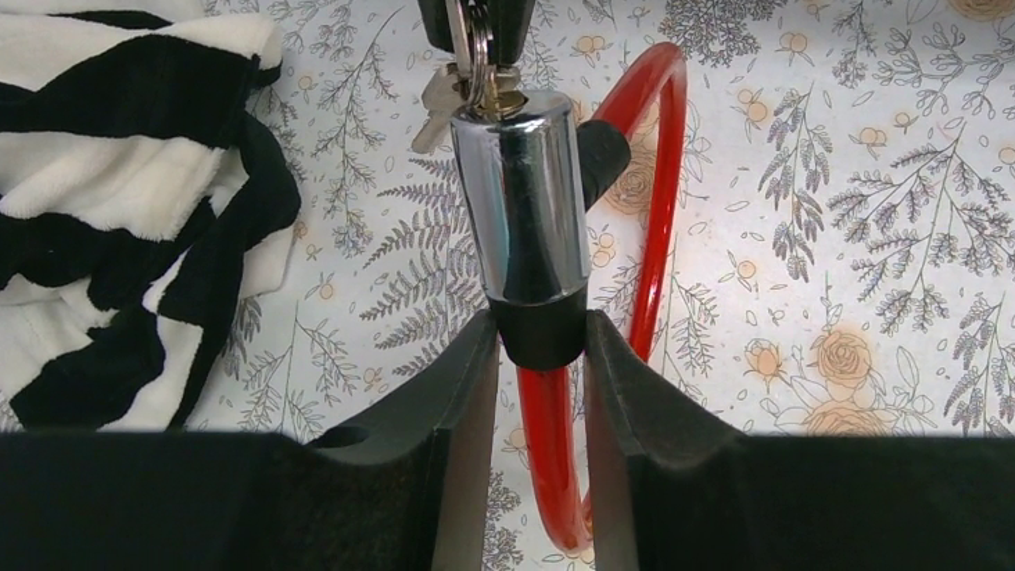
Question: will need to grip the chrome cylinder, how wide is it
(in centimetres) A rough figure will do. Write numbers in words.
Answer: two centimetres

